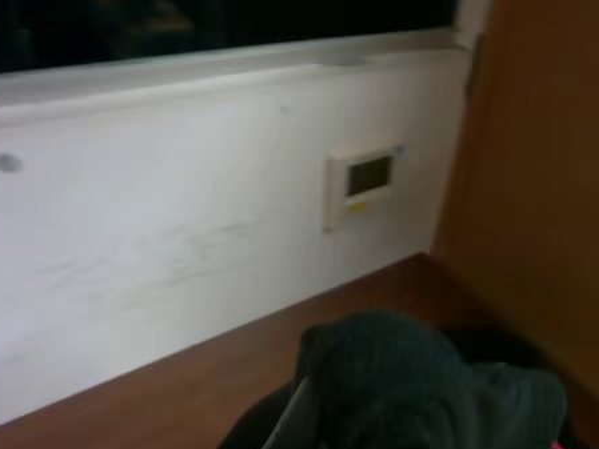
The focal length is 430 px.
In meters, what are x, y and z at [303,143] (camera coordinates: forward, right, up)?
(0.547, 0.007, 0.102)

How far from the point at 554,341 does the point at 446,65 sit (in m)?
0.439

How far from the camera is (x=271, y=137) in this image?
52.1 cm

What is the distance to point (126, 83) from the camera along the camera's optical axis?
0.422m

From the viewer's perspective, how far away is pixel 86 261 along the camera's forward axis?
1.636 feet

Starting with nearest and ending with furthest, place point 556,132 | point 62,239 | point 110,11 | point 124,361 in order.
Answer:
point 110,11 < point 62,239 < point 556,132 < point 124,361

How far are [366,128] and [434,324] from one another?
0.332 m

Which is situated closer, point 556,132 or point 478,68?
point 556,132

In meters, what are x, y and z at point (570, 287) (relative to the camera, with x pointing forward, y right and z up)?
(0.569, 0.379, -0.088)

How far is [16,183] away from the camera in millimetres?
420

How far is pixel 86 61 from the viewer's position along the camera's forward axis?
0.414 metres

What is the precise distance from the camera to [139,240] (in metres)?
0.514

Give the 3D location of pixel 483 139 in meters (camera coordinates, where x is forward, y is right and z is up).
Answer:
(0.637, 0.282, 0.130)

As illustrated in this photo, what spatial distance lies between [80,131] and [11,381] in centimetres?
32.7

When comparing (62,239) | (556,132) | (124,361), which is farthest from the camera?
(124,361)

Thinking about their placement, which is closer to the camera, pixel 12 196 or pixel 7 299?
pixel 12 196

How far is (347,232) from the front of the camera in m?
0.682

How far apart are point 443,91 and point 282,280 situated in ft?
1.212

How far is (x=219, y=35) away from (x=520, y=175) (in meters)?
0.443

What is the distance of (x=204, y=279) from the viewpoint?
0.594 metres

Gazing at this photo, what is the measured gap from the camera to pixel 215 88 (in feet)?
1.498

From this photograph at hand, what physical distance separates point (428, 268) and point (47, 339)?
0.595m

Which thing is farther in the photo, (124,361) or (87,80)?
(124,361)
